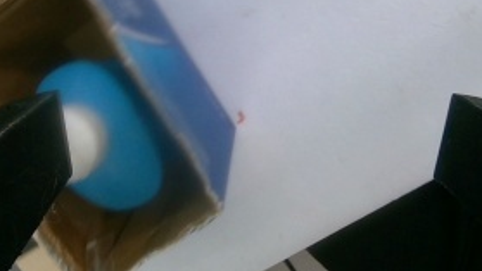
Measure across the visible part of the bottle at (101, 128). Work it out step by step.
True span ≈ 8.0 cm
Edges: (81, 60), (126, 207)
Apparent span = √((126 - 81)² + (207 - 60)²) = 154 px
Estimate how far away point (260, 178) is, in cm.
35.5
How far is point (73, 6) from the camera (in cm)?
26.9
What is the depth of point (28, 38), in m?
0.26
